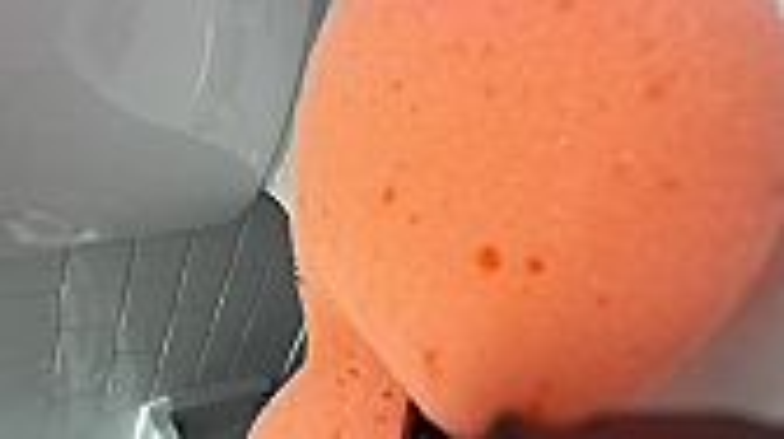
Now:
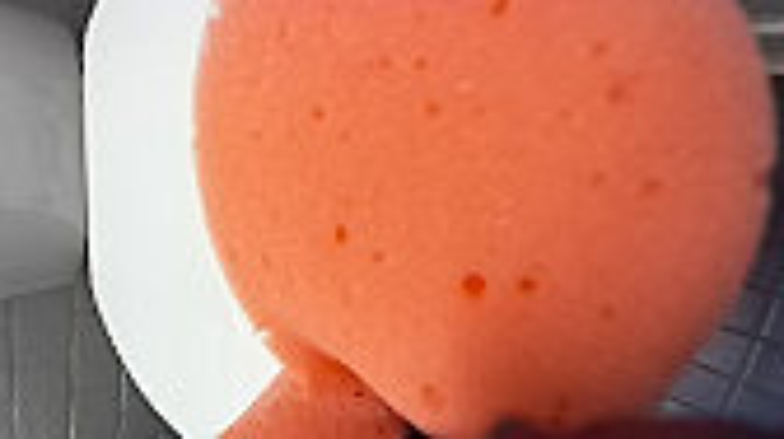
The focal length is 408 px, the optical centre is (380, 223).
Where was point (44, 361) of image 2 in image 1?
[175, 279]
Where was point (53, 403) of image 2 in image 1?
[174, 318]
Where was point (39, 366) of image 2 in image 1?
[170, 283]
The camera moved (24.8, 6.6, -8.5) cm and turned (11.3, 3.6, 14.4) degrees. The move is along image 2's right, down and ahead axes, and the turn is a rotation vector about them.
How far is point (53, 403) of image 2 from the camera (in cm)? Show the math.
In image 1: (174, 318)
Lens distortion: small
With the camera's turn undone = (174, 318) rotated by (-11.3, -3.6, -14.4) degrees = (167, 472)
Disparity in x = 167 - 53 = 114 px
Pixels from centre = 167 - 380 = -213 px
Depth = (focal length · move right - pixels from centre · move ahead) / disparity = (408 · 24.8 - (-213) · (-8.5)) / 114 = (10118.4 - 1810.5) / 114 = 8307.9 / 114 = 72.9 cm
